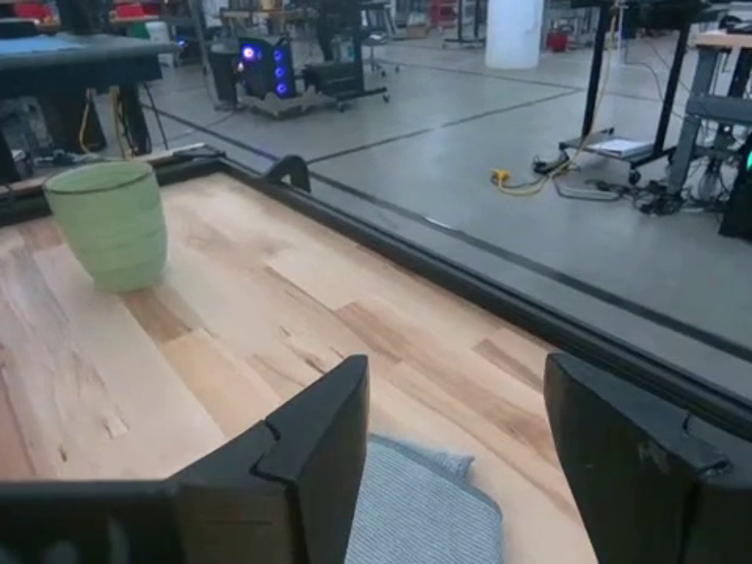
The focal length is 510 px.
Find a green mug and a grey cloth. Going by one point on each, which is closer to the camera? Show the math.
Green mug: pixel (102, 196), depth ~ 41.9 cm
Grey cloth: pixel (426, 516), depth ~ 25.6 cm
Compare the depths: 25.6 < 41.9
Closer: grey cloth
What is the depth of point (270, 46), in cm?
435.3
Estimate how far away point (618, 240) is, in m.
2.38
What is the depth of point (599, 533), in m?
0.08
